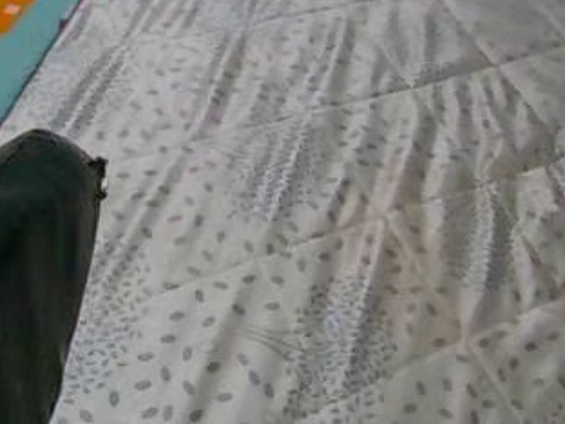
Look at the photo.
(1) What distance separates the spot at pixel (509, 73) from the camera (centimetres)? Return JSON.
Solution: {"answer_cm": 61.8}
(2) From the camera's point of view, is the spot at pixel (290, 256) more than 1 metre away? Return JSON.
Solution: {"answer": false}
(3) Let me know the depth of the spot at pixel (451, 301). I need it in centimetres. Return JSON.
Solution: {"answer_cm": 48.4}
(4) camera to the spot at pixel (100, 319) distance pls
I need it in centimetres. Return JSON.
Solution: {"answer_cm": 42.0}
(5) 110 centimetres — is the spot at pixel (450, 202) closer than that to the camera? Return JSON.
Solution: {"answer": true}
